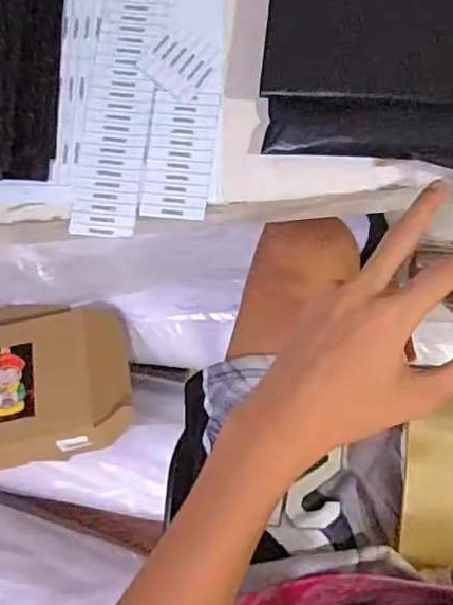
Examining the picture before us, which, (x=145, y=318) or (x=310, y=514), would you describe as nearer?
(x=310, y=514)

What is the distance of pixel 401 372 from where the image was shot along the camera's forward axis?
317 mm

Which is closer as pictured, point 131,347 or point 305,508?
point 305,508

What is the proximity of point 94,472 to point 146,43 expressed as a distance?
0.92m

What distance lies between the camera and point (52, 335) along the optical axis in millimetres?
1083

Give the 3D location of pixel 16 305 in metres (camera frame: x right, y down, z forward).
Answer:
(-0.371, 0.004, 1.184)

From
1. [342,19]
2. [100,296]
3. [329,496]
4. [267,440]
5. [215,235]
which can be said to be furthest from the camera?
[100,296]

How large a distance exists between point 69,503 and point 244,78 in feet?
3.41

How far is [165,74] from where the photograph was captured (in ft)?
1.42

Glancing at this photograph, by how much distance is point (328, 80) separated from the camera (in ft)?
1.28

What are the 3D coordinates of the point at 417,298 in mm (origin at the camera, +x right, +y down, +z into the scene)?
(102, -2, 319)

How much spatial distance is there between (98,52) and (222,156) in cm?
11.5

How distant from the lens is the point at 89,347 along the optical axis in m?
1.08

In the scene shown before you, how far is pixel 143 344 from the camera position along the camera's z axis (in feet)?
3.78

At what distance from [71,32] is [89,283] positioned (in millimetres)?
709

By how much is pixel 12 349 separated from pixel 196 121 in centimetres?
76.2

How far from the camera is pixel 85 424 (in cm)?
107.4

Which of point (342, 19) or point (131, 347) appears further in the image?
point (131, 347)

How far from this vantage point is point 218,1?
43.0 cm

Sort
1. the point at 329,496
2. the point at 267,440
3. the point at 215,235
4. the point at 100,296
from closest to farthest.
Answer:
the point at 267,440 → the point at 329,496 → the point at 215,235 → the point at 100,296

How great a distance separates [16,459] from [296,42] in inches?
35.39

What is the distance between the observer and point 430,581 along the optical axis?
1.298 ft

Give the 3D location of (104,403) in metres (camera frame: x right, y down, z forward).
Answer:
(-0.197, 0.167, 1.070)
